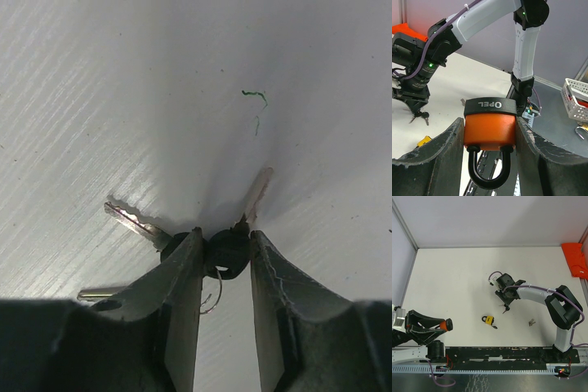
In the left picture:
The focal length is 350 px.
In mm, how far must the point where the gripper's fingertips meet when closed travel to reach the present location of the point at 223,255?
10

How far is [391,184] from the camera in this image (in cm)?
14.9

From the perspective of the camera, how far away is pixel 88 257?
0.163 metres

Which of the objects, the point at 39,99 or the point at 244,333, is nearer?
the point at 39,99

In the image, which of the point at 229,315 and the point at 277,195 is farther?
the point at 229,315

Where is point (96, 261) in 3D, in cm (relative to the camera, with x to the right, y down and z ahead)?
(-4.4, 3.0, 16.4)

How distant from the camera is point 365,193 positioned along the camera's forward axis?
15.1cm

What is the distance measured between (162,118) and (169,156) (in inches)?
0.60

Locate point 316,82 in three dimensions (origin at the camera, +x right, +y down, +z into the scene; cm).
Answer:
(4.6, -4.3, 13.1)

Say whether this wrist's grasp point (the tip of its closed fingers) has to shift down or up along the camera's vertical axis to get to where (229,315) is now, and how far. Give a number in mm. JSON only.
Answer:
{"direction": "down", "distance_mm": 44}

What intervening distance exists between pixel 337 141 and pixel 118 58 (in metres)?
0.090

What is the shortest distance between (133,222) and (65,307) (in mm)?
120

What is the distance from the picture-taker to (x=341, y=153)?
14.3 cm

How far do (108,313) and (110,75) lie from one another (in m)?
0.089

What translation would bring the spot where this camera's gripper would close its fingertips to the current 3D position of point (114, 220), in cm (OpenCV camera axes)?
(-4.7, -0.7, 0.6)

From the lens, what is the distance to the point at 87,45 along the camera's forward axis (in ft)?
0.412

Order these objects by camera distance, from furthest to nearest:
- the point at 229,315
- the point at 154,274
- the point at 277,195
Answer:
the point at 229,315, the point at 277,195, the point at 154,274

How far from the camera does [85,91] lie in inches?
5.20

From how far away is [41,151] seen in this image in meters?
0.142

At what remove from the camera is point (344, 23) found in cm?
12.2

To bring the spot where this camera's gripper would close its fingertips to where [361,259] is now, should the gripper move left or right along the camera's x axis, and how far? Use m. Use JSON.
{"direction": "right", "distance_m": 0.069}

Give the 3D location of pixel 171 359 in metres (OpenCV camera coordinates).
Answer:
(-0.005, 0.032, 0.069)

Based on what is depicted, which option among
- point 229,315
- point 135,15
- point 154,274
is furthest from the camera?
point 229,315

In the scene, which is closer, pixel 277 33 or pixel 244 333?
pixel 277 33

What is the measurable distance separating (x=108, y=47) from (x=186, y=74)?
2.8 cm

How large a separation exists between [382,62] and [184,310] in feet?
0.376

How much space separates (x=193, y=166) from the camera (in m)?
0.145
